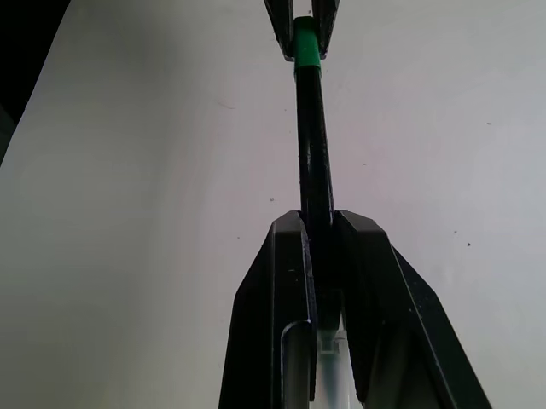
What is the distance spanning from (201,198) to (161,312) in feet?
0.189

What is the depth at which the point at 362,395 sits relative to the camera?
0.069 metres

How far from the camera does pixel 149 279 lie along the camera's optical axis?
14.6 centimetres

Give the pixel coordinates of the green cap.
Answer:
[305, 54]

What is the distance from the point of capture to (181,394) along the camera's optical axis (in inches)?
4.95

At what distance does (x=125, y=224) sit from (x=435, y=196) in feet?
0.520

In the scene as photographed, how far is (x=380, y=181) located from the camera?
18.0 cm

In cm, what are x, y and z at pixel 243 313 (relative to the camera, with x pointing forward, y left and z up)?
(6.2, 0.5, -2.0)

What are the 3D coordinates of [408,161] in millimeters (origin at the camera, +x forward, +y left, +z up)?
(189, -79, 24)

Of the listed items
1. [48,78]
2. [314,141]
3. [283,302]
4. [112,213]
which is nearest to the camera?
[283,302]

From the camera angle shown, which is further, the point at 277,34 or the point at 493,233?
the point at 493,233

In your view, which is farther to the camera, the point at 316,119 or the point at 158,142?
the point at 158,142

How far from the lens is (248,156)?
0.184m

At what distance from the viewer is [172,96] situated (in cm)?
20.1

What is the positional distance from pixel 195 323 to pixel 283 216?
0.076 meters

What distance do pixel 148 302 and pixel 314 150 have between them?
0.097 meters

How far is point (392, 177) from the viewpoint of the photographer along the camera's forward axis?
0.598ft

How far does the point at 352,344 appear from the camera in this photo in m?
0.072

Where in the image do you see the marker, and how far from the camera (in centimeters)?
[313,154], 9.7 centimeters
